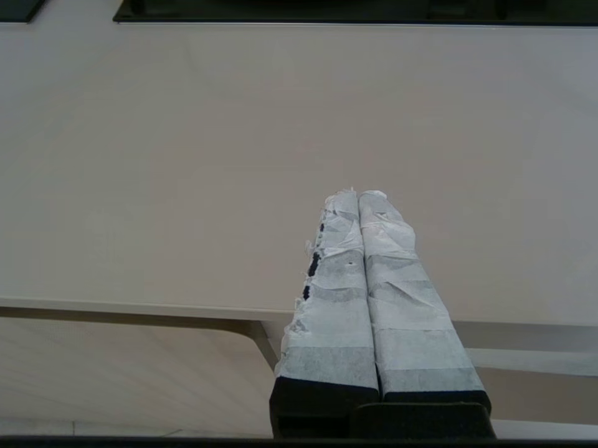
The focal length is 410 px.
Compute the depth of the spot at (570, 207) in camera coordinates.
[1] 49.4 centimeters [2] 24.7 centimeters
[2]
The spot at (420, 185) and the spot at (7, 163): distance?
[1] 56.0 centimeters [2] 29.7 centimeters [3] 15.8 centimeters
[2]
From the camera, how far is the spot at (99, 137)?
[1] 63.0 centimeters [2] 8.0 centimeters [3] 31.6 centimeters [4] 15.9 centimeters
[3]
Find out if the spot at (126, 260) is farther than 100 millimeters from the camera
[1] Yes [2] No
[1]
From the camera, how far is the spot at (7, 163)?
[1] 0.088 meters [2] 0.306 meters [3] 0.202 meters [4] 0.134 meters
[2]
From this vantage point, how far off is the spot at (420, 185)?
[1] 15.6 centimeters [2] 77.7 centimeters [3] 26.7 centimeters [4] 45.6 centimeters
[3]
